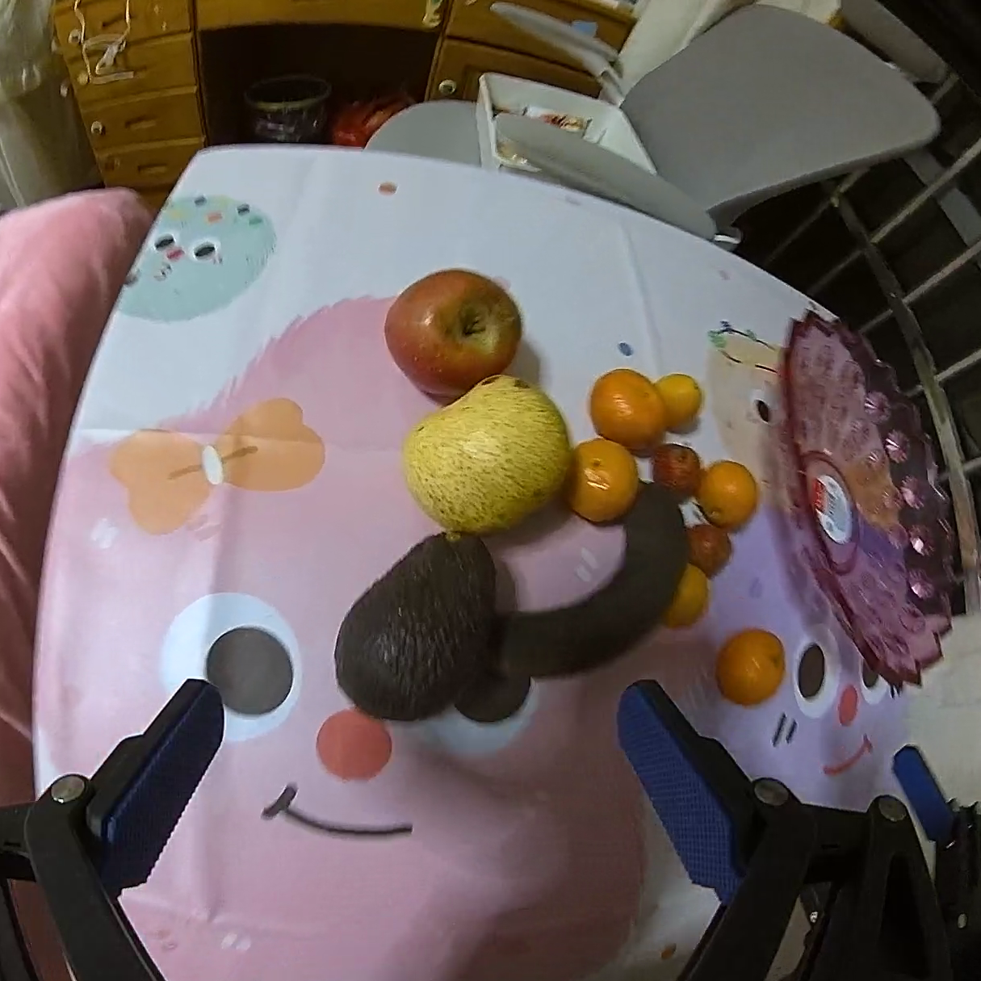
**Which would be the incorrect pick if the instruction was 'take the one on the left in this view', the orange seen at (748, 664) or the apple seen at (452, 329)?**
The orange

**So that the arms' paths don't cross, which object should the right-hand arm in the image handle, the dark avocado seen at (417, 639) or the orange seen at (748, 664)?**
The orange

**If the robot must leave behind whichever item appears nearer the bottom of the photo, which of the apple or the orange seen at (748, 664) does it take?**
The apple

